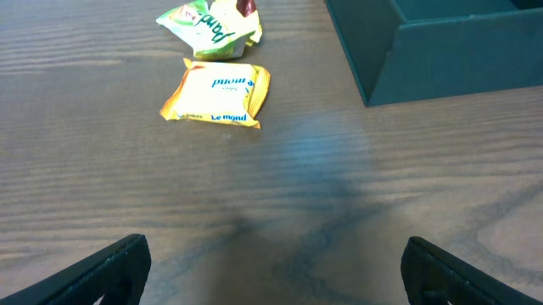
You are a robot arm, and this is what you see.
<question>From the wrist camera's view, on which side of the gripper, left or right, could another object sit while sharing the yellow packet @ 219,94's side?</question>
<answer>Left</answer>
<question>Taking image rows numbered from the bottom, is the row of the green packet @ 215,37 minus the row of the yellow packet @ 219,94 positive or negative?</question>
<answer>Positive</answer>
